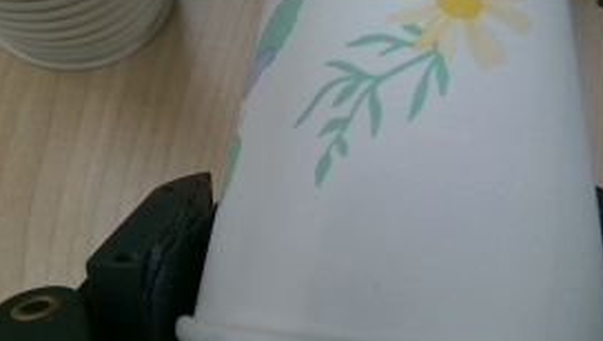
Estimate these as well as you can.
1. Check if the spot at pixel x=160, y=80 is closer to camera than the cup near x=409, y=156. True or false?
False.
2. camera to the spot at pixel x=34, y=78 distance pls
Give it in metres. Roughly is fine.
0.18 metres.
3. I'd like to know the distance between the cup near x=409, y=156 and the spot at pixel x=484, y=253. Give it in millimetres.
16 millimetres.
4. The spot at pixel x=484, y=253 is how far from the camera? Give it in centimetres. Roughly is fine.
6 centimetres.
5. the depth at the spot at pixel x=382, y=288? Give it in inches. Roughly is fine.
2 inches.
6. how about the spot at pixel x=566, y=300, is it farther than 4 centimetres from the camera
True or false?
True.
